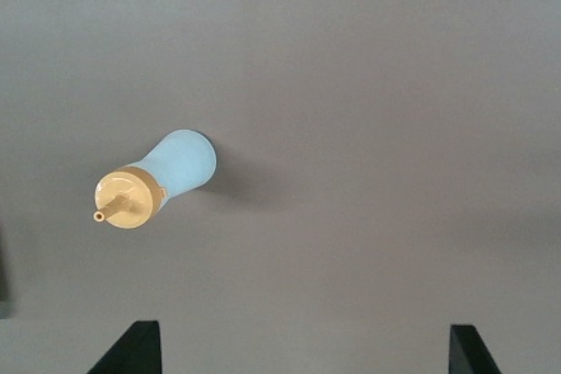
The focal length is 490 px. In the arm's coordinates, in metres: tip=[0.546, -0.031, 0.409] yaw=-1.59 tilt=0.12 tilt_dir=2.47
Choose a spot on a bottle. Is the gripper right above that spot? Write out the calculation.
Bottle: at (181, 163)
Going straight down, the gripper lands at: (353, 134)
Offset right in the image ≈ -0.172 m
Offset up in the image ≈ -0.015 m
Image right, in the arm's axes = (cos(yaw), sin(yaw)) = (cos(-1.59), sin(-1.59)) = (-0.019, -1.000)
Image up, in the arm's axes = (-sin(yaw), cos(yaw)) = (1.000, -0.019)
Move = offset right · image right + offset up · image up = -0.172 · (-0.019, -1.000) + (-0.015) · (1.000, -0.019) = (-0.012, 0.172) m
New position = tip + move = (0.546, -0.031) + (-0.012, 0.172) = (0.534, 0.141) m
Length of the move = √((-0.012)² + 0.172²) = 0.172 m
Lined up (within 0.02 m)? 0.172 ≥ 0.02, so no
